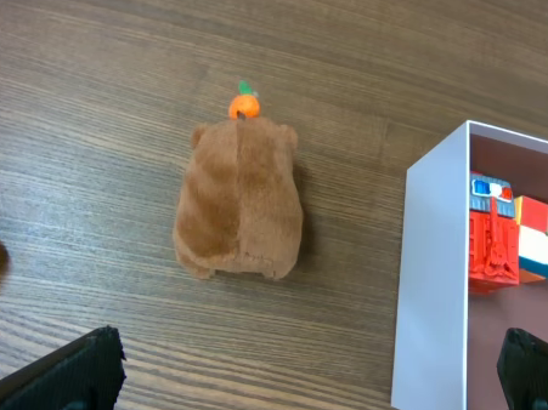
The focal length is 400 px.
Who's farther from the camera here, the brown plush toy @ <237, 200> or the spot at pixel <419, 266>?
The spot at pixel <419, 266> is more distant.

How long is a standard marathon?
About 42.2 km

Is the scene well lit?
Yes, evenly lit

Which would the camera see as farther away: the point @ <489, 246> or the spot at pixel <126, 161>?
That would be the spot at pixel <126, 161>.

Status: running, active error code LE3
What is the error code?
LE3

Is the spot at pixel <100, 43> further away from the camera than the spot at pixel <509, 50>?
no

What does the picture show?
A brown plush toy with a small orange ornament on top lies on a wood-grain surface, beside a white-sided box holding colorful toys, with dark gripper tips at the lower corners.

